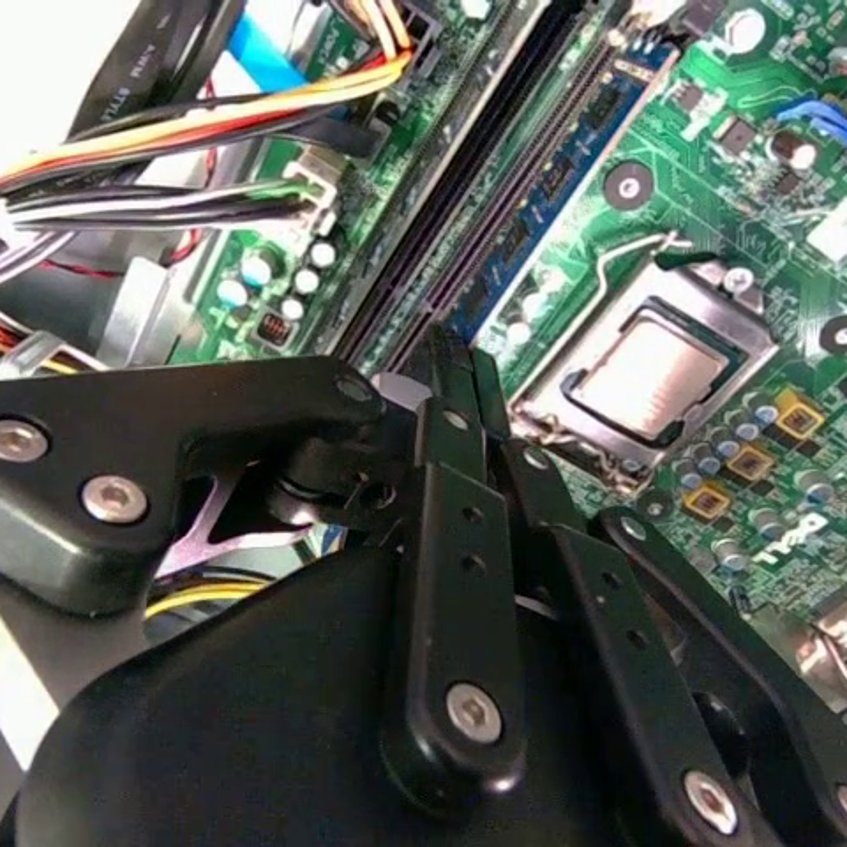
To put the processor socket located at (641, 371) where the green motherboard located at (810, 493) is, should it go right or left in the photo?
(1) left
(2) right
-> 2
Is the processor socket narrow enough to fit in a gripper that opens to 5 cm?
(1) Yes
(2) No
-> 2
